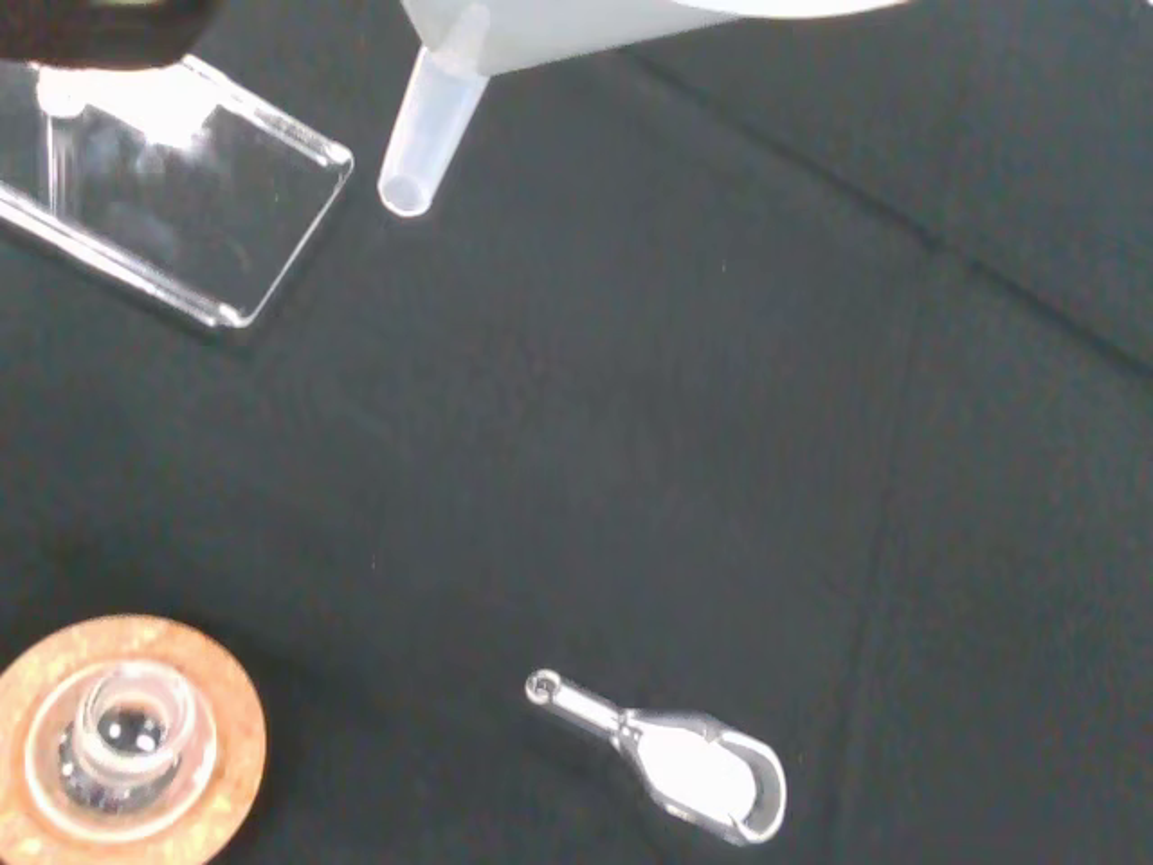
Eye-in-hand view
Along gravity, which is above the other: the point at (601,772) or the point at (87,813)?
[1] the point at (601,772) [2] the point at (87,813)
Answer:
[2] the point at (87,813)
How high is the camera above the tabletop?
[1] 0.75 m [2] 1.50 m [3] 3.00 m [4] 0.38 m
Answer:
[4] 0.38 m
